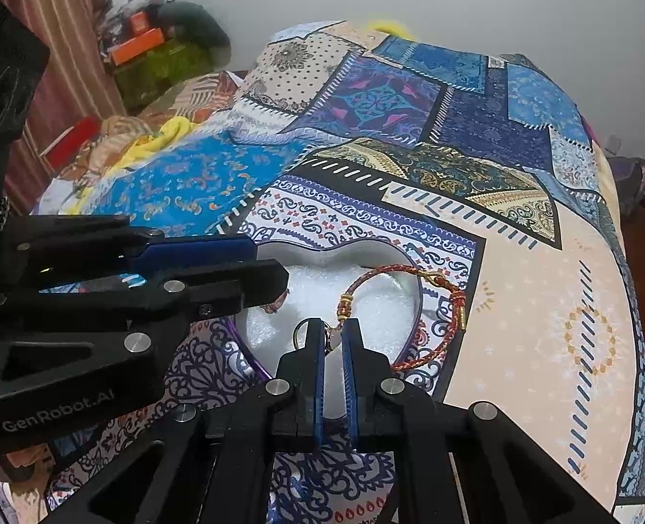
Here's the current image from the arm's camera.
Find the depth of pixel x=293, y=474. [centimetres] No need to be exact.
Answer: 12
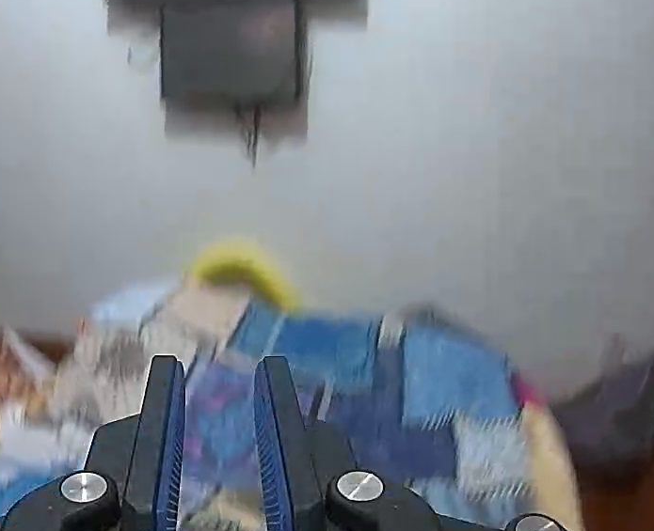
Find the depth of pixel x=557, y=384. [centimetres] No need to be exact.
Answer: 178
